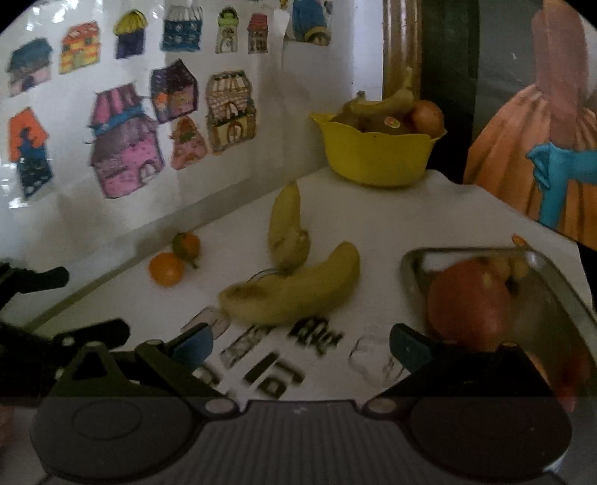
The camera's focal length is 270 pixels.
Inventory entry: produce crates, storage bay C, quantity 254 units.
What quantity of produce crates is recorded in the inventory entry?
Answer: The recorded quantity of produce crates is 254 units.
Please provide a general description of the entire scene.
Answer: A dark gripper faces a white surface on which yellow, banana-like items and small orange items are lying. A yellow bowl of fruit stands at the back, and a metal tray holding a large reddish item and other produce is on the right. Colorful drawings of houses decorate the white wall on the left, and a picture of a figure with an orange skirt and blue gloves is visible at the upper right.
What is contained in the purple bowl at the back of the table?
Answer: The bowl is yellow, and it contains fruit.
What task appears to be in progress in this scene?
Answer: A gripper appears to be positioned to pick up or sort pieces of fruit on a table.
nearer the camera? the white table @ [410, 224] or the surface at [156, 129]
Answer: The surface at [156, 129].
